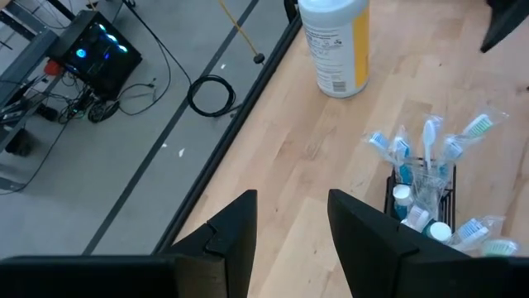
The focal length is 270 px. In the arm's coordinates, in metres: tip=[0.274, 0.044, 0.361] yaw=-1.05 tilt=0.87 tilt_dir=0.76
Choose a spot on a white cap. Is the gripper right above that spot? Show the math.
White cap: at (402, 197)
Where the gripper would land: (337, 267)
Error right in the picture ≈ 0.095 m
Error up in the picture ≈ 0.071 m
Picture right, in the arm's axes = (cos(yaw), sin(yaw)) = (cos(-1.05), sin(-1.05)) = (0.498, -0.867)
Picture up, in the arm's axes = (-sin(yaw), cos(yaw)) = (0.867, 0.498)
Move = error right * picture right + error up * picture up = 0.095 * (0.498, -0.867) + 0.071 * (0.867, 0.498) = (0.109, -0.047) m
Target = tip + move = (0.274, 0.044) + (0.109, -0.047) = (0.383, -0.003) m
Distance to move = sqrt(0.109^2 + (-0.047)^2) = 0.119 m
Lined up (within 0.02 m)? 0.119 >= 0.02, so no
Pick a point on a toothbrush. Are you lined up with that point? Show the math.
Toothbrush: at (480, 125)
Where the gripper would land: (337, 267)
Error right in the picture ≈ 0.165 m
Error up in the picture ≈ 0.113 m
Picture right, in the arm's axes = (cos(yaw), sin(yaw)) = (cos(-1.05), sin(-1.05)) = (0.498, -0.867)
Picture up, in the arm's axes = (-sin(yaw), cos(yaw)) = (0.867, 0.498)
Move = error right * picture right + error up * picture up = 0.165 * (0.498, -0.867) + 0.113 * (0.867, 0.498) = (0.180, -0.087) m
Target = tip + move = (0.274, 0.044) + (0.180, -0.087) = (0.454, -0.043) m
Distance to move = sqrt(0.180^2 + (-0.087)^2) = 0.200 m
Lined up (within 0.02 m)? 0.200 >= 0.02, so no
